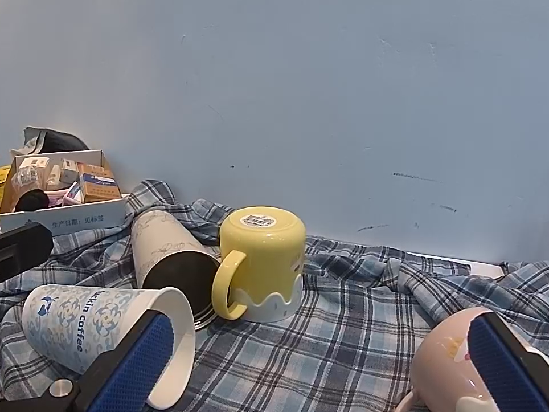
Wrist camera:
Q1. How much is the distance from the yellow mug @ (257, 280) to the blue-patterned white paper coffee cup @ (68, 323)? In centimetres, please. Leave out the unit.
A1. 16.8

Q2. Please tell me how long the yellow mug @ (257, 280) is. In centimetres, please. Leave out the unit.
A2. 11.2

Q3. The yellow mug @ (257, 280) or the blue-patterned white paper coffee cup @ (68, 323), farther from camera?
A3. yellow mug

